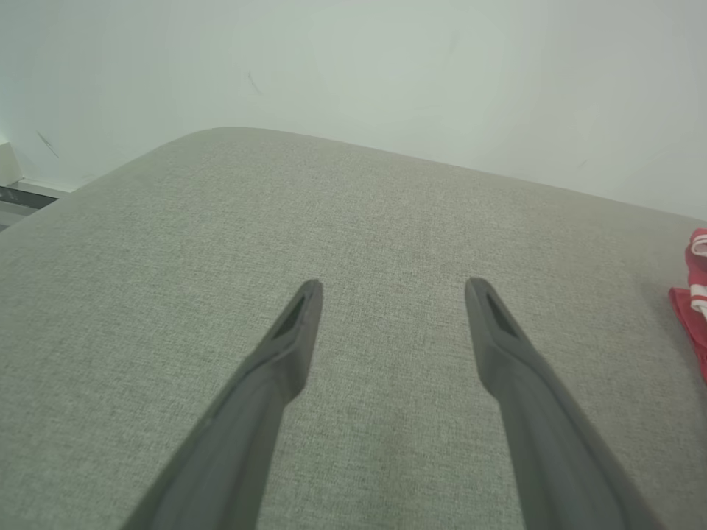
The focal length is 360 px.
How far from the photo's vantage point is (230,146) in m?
0.429

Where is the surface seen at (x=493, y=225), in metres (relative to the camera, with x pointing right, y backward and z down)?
(0.126, -0.313, -0.036)

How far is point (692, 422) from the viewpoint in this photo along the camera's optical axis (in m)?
0.177

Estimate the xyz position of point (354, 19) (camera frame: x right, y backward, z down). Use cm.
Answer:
(0.2, -54.9, -37.0)

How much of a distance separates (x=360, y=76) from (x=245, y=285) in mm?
483

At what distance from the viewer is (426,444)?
0.168m

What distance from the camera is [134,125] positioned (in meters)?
0.717

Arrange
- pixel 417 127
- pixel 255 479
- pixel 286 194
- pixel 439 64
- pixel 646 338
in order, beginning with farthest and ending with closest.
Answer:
pixel 417 127
pixel 439 64
pixel 286 194
pixel 646 338
pixel 255 479

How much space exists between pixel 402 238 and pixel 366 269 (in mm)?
49

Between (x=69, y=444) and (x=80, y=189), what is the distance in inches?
10.40

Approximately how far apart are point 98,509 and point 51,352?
3.67 inches

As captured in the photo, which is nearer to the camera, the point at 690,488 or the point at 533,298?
the point at 690,488

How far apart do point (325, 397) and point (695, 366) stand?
237 millimetres

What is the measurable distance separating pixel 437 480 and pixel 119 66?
80.7 centimetres

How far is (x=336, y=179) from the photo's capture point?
362 mm

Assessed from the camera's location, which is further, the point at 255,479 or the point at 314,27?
the point at 314,27

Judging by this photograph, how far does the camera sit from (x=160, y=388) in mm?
186

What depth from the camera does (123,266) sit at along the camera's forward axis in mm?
248

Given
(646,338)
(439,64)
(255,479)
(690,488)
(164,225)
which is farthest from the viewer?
(439,64)

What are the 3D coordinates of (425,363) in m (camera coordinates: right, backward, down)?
(0.041, -0.198, 0.056)

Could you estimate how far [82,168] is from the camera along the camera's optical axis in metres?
0.798

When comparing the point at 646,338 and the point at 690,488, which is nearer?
the point at 690,488

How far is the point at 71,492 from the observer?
151 mm
